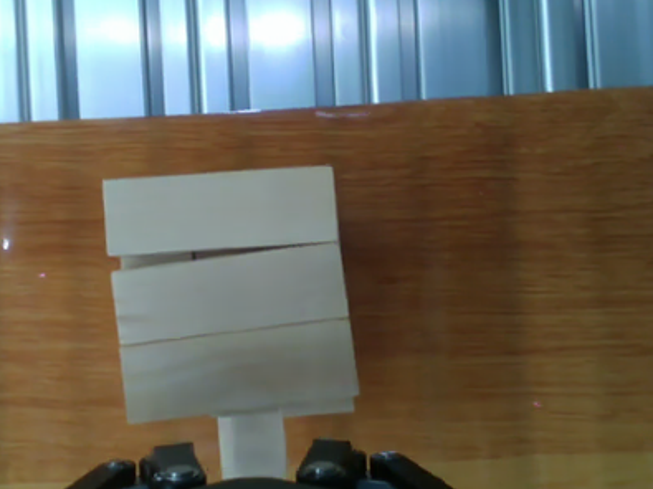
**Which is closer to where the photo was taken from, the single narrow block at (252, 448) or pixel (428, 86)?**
Going with the single narrow block at (252, 448).

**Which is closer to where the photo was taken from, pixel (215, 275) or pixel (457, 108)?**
Going with pixel (215, 275).

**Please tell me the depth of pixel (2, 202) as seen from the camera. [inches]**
13.0 inches or so.

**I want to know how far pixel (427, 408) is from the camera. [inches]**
13.5 inches.

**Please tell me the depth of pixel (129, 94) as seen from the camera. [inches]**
I'd say 13.4 inches.

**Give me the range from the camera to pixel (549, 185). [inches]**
That's 13.8 inches.

